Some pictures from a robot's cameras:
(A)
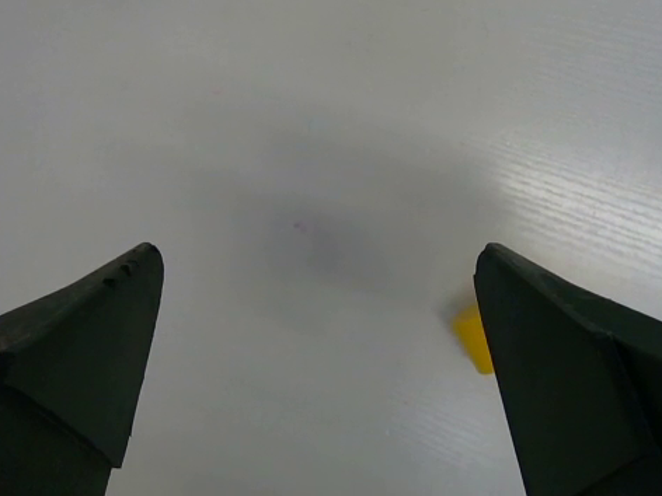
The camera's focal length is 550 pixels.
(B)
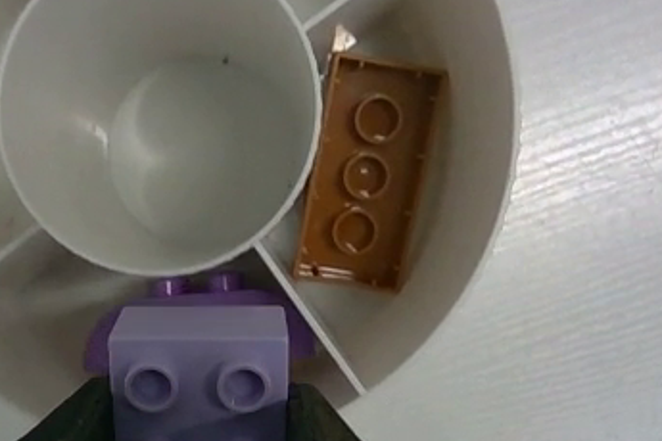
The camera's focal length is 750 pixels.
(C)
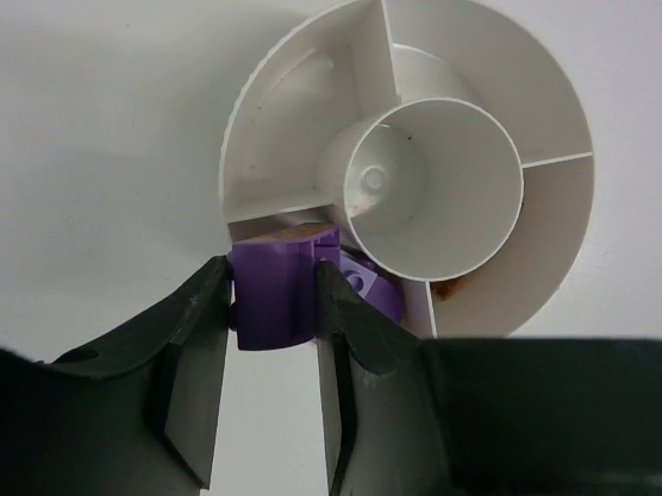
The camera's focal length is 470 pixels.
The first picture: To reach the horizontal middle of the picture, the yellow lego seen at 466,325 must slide left.
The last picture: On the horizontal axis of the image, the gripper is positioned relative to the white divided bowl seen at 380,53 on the left.
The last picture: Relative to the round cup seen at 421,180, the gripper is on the left.
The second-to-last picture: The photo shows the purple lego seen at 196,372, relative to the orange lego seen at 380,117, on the left.
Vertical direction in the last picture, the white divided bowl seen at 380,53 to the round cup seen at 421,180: down.
